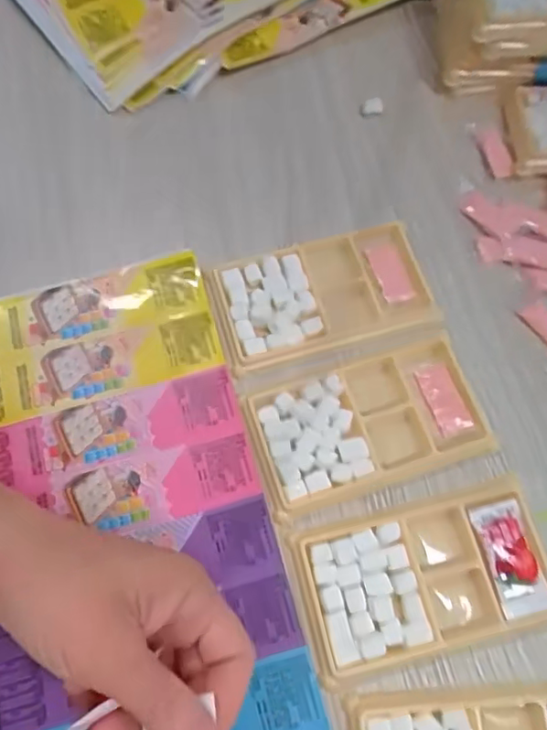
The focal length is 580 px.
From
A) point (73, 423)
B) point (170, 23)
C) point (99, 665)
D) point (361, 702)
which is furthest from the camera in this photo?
point (170, 23)

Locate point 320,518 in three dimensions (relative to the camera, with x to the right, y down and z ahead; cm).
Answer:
(2.6, 8.6, 32.3)

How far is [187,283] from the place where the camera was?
0.366 m

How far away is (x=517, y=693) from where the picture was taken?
0.287 metres

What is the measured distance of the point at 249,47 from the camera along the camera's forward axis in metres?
0.435

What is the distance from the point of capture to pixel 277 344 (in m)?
0.346

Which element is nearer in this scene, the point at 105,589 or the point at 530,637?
the point at 105,589

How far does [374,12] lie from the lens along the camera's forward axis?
46.3cm

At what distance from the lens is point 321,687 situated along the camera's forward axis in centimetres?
29.0

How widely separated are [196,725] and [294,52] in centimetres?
44.9

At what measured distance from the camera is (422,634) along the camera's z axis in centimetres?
29.6

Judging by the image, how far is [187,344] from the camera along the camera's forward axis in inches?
13.87

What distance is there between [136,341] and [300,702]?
218mm

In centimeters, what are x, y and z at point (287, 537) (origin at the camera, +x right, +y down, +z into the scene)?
(0.8, 9.4, 31.3)

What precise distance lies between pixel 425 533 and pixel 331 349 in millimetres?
119

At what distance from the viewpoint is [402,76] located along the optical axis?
1.456 feet

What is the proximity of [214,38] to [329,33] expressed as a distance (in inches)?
3.72

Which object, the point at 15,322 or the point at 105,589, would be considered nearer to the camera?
the point at 105,589

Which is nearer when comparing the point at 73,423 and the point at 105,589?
the point at 105,589

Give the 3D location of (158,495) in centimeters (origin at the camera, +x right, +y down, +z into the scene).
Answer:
(-6.4, 7.3, 32.3)

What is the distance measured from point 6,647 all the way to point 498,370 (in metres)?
0.318

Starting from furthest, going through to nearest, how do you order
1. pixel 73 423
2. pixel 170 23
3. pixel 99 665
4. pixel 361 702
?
pixel 170 23, pixel 73 423, pixel 361 702, pixel 99 665

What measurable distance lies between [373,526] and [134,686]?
15.4cm
